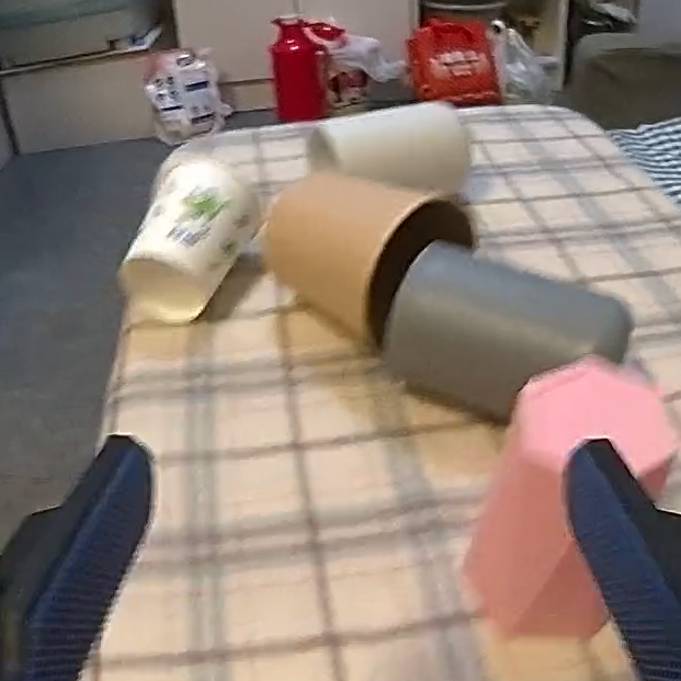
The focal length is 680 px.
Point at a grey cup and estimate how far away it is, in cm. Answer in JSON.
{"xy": [470, 329], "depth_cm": 28.9}
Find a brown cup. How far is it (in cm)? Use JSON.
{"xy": [342, 239], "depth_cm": 32.7}
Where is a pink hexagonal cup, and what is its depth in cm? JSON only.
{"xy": [525, 566], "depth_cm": 20.3}
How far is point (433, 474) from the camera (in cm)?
29.2
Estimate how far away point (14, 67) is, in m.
1.767
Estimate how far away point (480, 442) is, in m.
0.306
